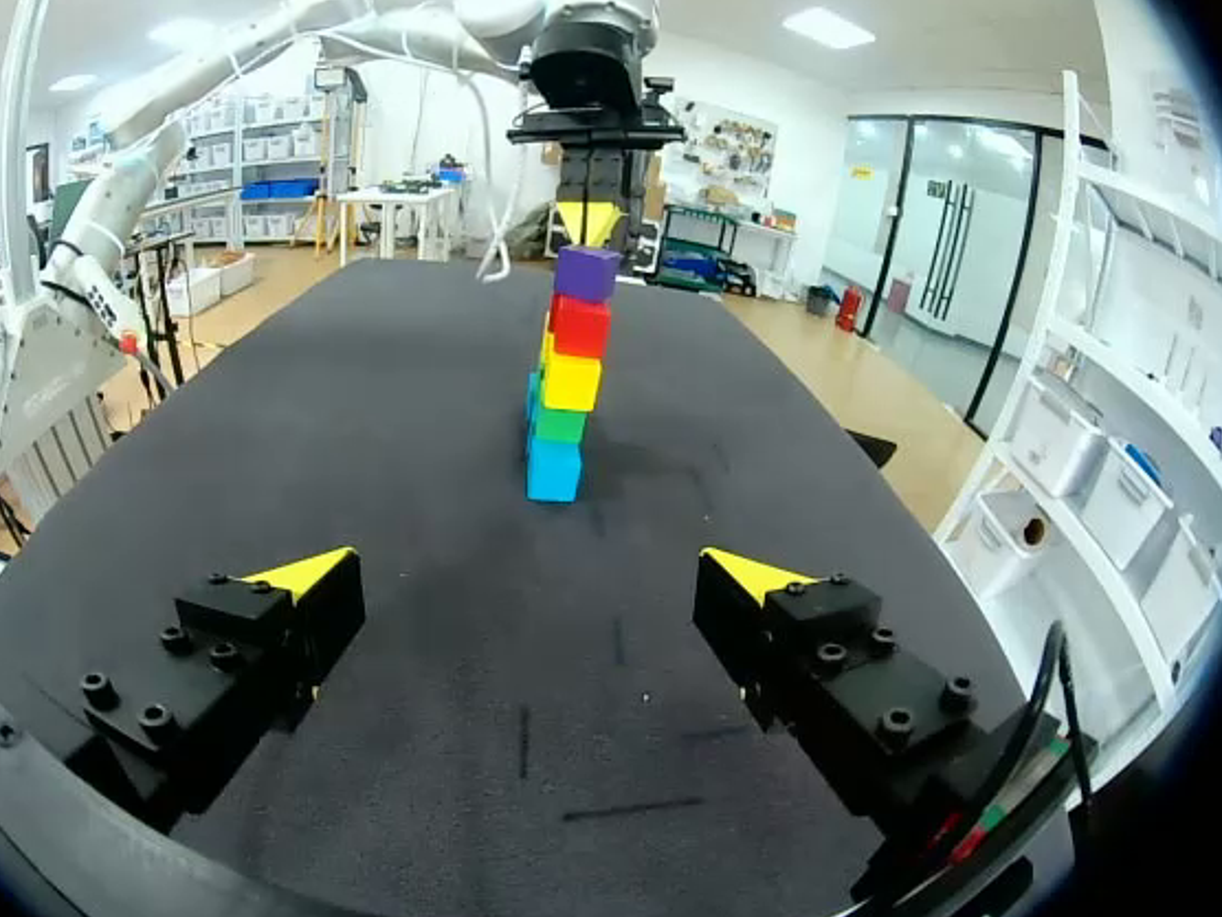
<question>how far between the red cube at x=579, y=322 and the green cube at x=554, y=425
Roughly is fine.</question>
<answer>7 cm.</answer>
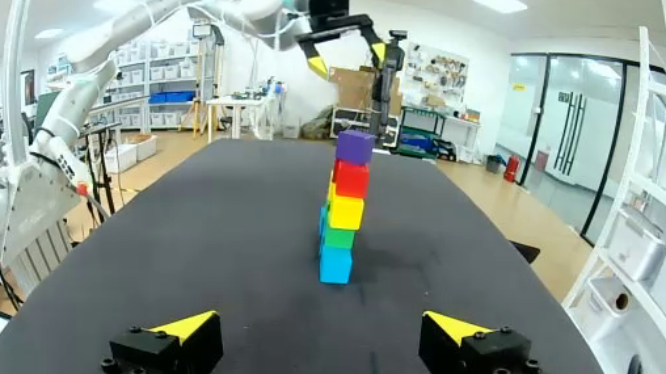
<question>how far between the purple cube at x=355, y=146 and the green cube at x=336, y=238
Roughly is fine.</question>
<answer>10 cm.</answer>
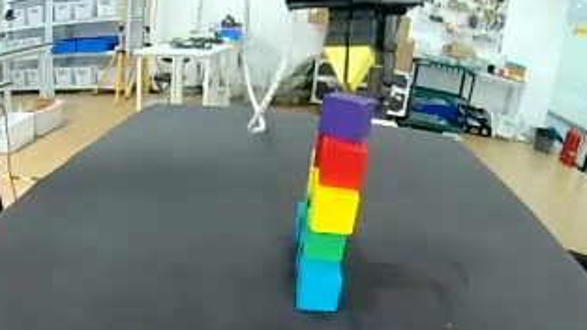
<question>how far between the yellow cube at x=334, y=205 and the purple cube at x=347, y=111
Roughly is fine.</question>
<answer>7 cm.</answer>
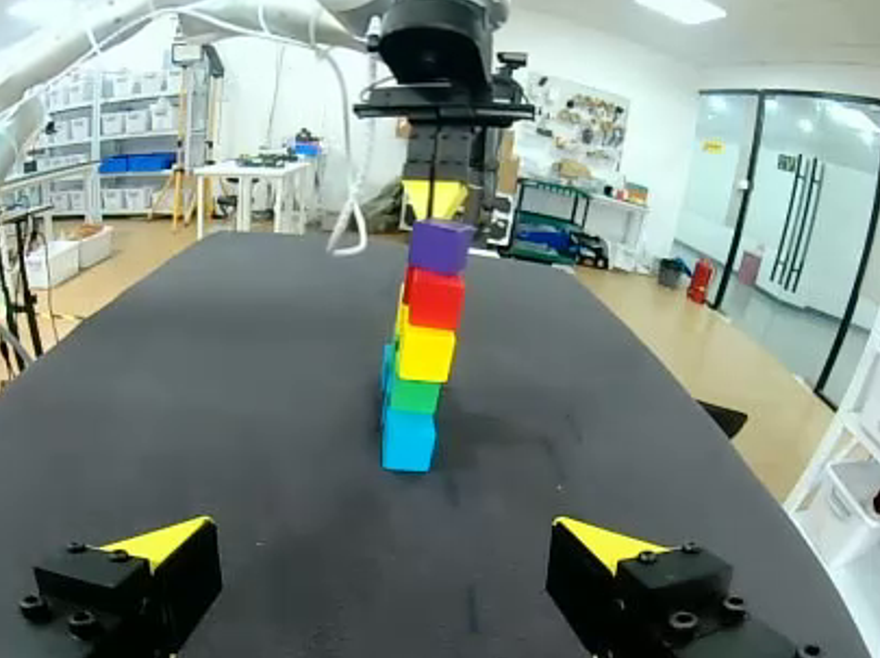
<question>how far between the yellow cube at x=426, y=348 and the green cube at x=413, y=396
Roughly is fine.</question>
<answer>3 cm.</answer>
